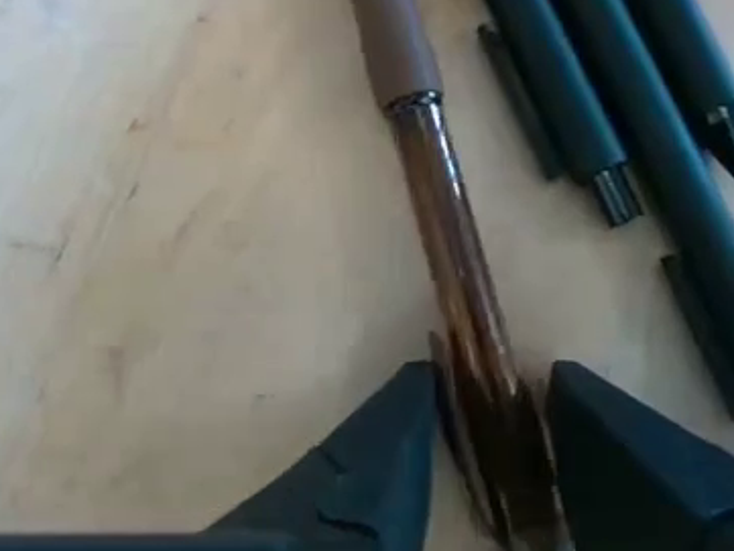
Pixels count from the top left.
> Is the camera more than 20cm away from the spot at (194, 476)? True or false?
False.
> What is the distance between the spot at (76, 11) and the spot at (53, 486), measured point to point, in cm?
7.1
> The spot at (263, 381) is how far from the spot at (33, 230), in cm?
4.1
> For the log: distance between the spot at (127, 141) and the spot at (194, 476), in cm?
5.0
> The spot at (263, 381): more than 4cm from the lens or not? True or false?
True.
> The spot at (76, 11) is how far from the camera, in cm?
10.7
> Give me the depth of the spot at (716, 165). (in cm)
9.6
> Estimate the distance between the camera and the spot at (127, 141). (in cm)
10.3
